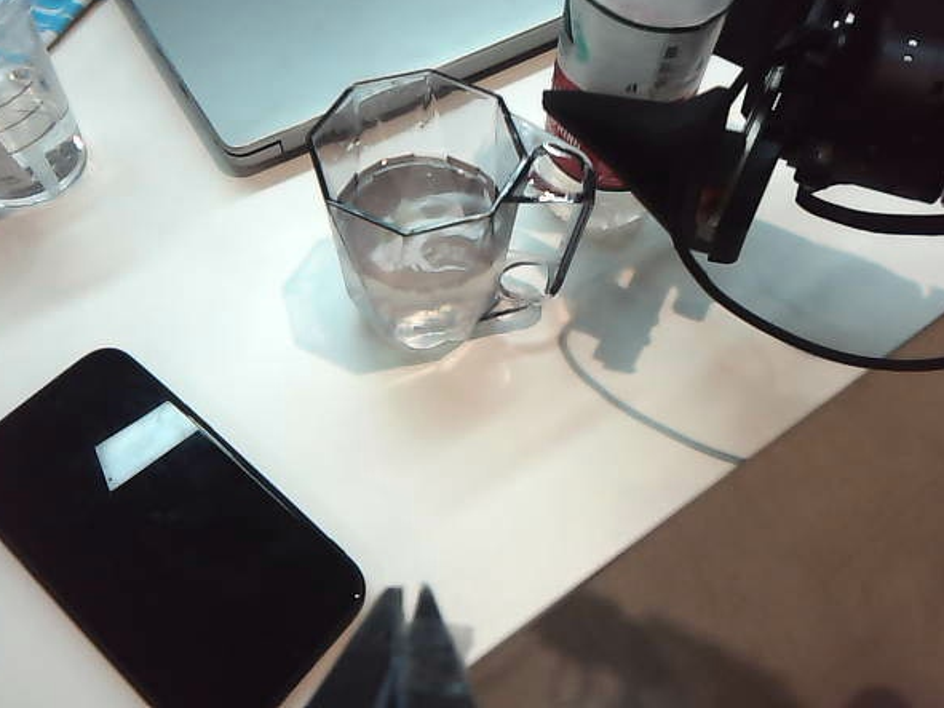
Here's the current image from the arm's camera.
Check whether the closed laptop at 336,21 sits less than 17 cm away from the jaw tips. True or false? False
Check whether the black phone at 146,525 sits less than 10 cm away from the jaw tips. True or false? False
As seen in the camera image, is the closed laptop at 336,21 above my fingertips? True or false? True
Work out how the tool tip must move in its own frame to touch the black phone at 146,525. Left 12.1 cm / down 12.6 cm / forward 14.5 cm
